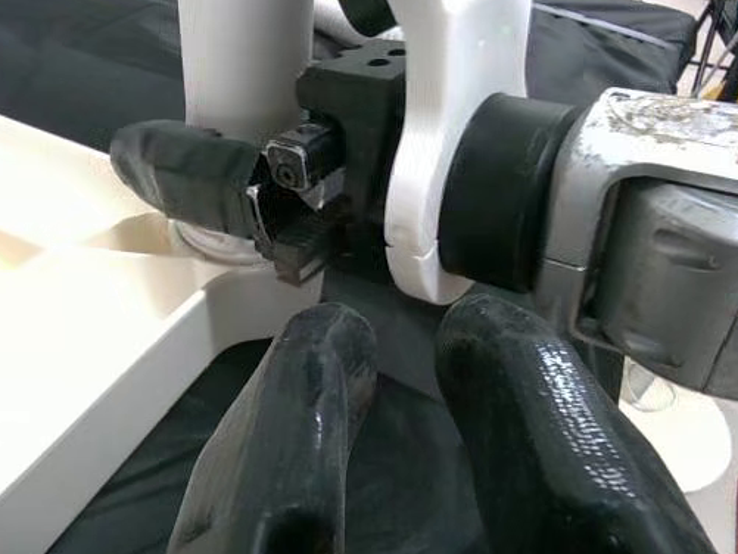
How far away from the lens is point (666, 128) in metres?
0.114

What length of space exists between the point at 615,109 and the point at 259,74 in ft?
0.282

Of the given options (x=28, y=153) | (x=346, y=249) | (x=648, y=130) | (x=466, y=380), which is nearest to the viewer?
(x=466, y=380)

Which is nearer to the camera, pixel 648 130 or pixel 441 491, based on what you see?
pixel 648 130

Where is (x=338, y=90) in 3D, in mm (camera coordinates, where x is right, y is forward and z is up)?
(-7, 131, 41)

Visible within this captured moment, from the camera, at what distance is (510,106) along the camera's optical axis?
127mm

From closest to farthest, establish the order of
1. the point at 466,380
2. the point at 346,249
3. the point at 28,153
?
the point at 466,380 → the point at 346,249 → the point at 28,153

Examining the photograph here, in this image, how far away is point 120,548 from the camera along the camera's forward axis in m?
0.147

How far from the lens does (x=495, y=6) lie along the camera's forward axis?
0.120 m

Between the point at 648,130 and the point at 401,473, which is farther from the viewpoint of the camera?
the point at 401,473

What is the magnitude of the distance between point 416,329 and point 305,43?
105mm

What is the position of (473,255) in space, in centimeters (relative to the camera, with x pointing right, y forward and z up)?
(2.2, 12.7, 0.4)

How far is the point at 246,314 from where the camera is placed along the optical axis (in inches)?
7.57

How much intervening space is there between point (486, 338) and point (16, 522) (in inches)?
4.69

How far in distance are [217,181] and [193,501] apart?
0.095 metres

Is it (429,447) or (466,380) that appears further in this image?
(429,447)

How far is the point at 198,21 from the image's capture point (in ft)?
0.489

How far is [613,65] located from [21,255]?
43.0cm

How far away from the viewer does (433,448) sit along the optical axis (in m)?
0.182

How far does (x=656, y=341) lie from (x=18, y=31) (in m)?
0.372

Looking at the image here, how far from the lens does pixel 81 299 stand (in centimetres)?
18.9

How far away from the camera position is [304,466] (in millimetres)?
60

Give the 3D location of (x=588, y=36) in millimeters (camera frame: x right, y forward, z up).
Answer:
(180, 497, 197)
